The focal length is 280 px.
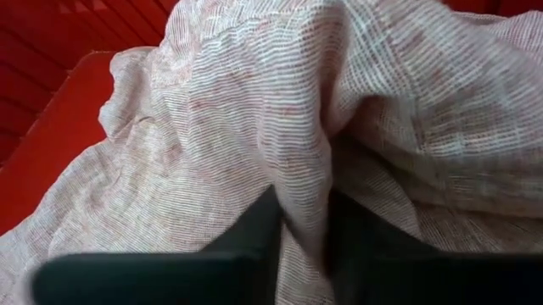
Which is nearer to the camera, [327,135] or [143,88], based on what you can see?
[327,135]

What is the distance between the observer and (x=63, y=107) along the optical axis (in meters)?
0.31

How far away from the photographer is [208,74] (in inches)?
3.85

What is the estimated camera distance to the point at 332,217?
8.9 centimetres

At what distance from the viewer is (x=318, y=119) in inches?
3.03

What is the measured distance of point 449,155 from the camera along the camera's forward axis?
8.5 cm

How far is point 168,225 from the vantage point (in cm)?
14.5

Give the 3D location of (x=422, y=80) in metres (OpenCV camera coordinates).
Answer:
(0.041, -0.020, 0.073)

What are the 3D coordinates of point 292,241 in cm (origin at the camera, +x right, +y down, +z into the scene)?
(0.8, 3.2, 9.9)

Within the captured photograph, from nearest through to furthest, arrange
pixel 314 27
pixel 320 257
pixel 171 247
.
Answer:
pixel 314 27
pixel 320 257
pixel 171 247

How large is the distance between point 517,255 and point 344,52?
59mm

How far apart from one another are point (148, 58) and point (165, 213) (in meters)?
0.13

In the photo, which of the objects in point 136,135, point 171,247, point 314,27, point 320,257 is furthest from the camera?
point 136,135

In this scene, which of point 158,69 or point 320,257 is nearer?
point 320,257

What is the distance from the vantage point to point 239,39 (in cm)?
8.5

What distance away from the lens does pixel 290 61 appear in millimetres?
73

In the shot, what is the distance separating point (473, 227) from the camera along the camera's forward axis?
0.338 ft

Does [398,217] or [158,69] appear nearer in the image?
[398,217]

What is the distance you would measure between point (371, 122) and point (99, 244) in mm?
167

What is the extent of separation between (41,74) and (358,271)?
1.297 ft

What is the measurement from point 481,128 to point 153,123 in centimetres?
18.5

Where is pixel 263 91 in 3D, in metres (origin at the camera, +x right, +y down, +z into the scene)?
(-0.002, -0.018, 0.081)

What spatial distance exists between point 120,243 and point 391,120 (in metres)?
0.15
